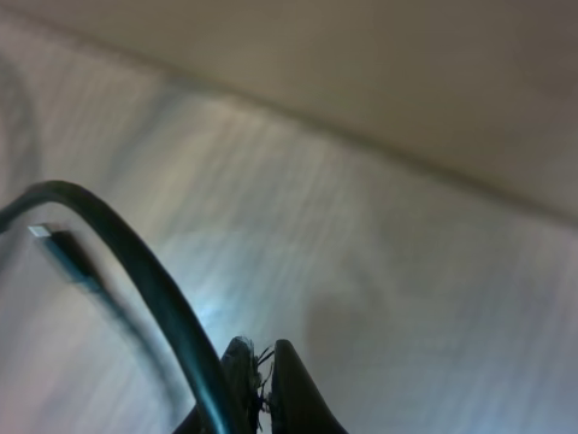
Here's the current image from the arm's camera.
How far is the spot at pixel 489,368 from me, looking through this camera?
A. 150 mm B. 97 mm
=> A
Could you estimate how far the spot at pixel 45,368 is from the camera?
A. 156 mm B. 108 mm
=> A
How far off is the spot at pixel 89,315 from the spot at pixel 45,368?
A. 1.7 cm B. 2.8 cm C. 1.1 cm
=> B
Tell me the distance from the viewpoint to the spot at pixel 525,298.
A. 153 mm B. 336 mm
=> A
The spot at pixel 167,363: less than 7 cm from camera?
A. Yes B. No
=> B
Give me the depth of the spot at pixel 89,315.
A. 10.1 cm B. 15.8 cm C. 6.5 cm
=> B
